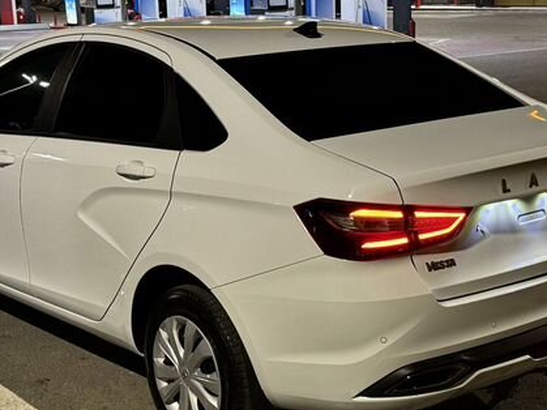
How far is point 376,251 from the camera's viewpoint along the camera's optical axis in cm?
308

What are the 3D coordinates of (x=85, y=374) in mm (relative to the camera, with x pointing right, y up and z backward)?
(-908, -816, -4554)

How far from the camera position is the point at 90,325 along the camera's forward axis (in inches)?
164

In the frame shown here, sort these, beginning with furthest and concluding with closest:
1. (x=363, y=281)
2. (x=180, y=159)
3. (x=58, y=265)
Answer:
(x=58, y=265) > (x=180, y=159) > (x=363, y=281)

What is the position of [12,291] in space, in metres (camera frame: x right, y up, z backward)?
(-1.30, -0.43, -4.70)

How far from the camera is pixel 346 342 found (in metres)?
3.11

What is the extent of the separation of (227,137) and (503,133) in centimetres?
105

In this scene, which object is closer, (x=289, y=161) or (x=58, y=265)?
(x=289, y=161)

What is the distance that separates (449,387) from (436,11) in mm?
37922

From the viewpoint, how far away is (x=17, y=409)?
4194 mm

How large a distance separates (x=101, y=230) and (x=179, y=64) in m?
0.77

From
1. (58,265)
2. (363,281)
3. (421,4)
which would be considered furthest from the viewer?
(421,4)

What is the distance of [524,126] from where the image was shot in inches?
146

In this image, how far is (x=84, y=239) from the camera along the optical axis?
4.08 metres

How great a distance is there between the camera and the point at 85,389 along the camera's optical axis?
437cm

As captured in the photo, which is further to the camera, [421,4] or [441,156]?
[421,4]

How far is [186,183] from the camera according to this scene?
3.55 m

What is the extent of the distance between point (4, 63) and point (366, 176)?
255 centimetres

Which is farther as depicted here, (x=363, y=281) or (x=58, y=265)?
(x=58, y=265)

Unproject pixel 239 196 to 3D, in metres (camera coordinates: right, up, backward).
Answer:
(-0.12, 0.03, -3.34)

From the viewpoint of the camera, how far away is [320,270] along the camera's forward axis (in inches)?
123

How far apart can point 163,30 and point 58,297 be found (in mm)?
1307

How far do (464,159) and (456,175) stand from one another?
0.12 meters
